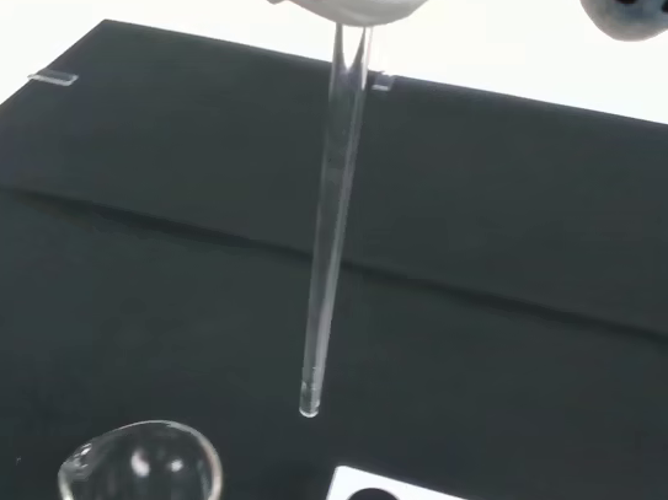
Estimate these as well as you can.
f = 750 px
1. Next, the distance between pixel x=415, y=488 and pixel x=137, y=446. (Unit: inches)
Approximately 5.4 in.
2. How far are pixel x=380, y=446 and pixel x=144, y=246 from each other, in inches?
Approximately 10.2 in.
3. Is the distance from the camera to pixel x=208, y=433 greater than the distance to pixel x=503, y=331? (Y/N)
N.
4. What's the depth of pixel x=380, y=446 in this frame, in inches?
Approximately 19.0 in.
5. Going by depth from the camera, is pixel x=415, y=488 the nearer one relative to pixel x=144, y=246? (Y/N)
Y.
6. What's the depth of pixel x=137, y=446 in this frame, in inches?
Approximately 14.5 in.
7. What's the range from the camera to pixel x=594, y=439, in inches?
Approximately 19.6 in.
